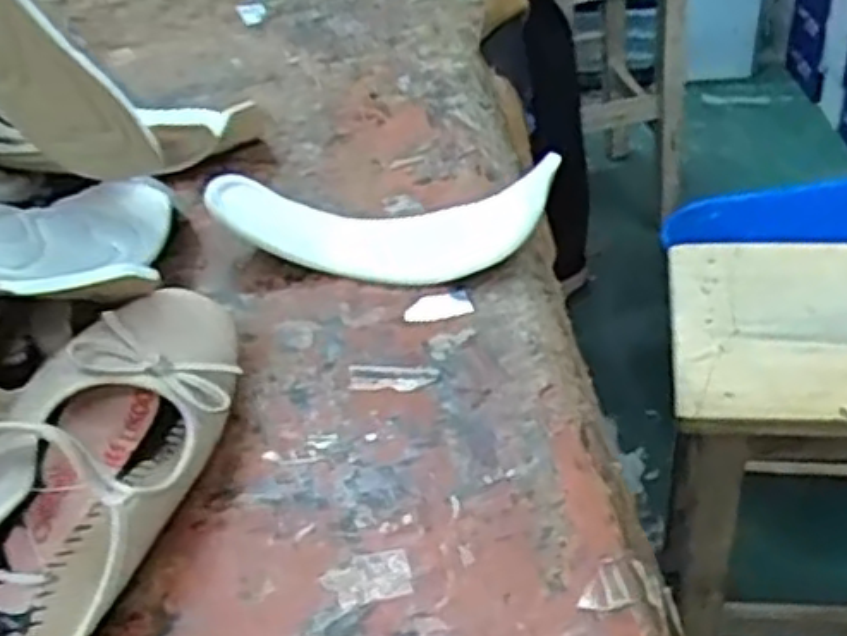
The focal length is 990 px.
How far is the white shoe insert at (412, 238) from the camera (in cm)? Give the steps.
Edges: (205, 206), (553, 184)
True size: about 21.1 cm
Apparent size = sqrt((553 - 205)^2 + (206 - 184)^2) = 349 px
Depth = focal length * true size / apparent size = 990 * 21.1 / 349 = 59.9 cm
